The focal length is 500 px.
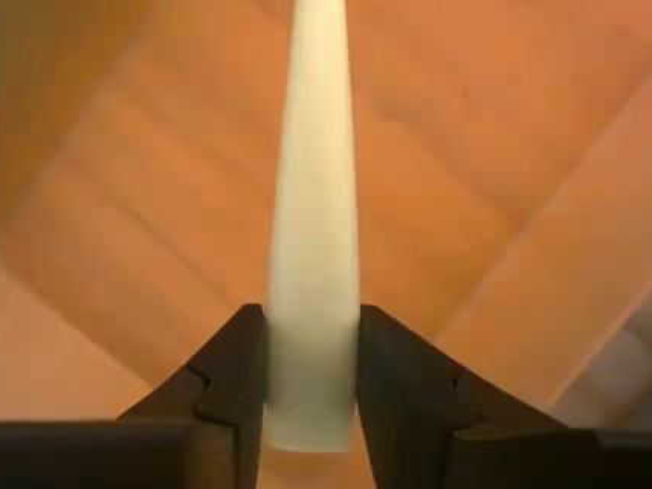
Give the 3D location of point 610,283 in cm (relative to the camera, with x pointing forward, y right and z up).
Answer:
(20.2, 10.8, -1.5)

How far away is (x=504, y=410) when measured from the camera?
0.07 m

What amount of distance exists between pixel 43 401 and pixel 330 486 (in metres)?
0.12

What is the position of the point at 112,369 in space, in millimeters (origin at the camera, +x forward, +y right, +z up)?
(196, -89, -52)

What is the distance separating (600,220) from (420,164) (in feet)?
0.23

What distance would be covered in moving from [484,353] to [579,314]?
0.128 feet

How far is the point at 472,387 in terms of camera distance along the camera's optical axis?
7.2 cm

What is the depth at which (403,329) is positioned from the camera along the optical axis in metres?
0.09

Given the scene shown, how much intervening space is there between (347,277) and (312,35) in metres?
0.05

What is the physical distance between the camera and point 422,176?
7.62 inches

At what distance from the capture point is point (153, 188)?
18.8 centimetres

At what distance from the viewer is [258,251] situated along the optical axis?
0.632ft

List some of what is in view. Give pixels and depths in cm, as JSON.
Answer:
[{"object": "cream-handled knife", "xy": [310, 193], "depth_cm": 9.3}]

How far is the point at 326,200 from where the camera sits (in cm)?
9.3

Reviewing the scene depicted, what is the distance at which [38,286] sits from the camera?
0.19 metres
